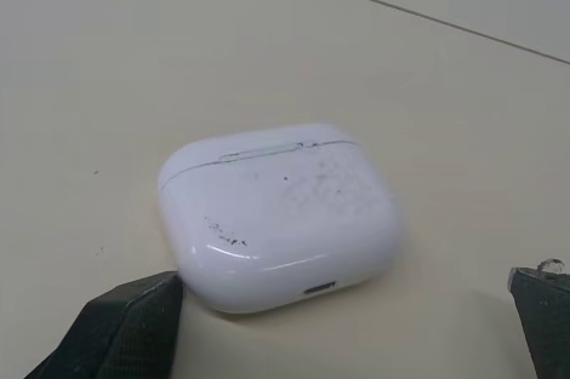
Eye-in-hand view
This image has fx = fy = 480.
**Question:** How much is the width of the earbud case? [cm]
**Answer:** 4.8 cm

**Question:** How far is the earbud case from where the picture was taken? [cm]
**Answer:** 9.8 cm

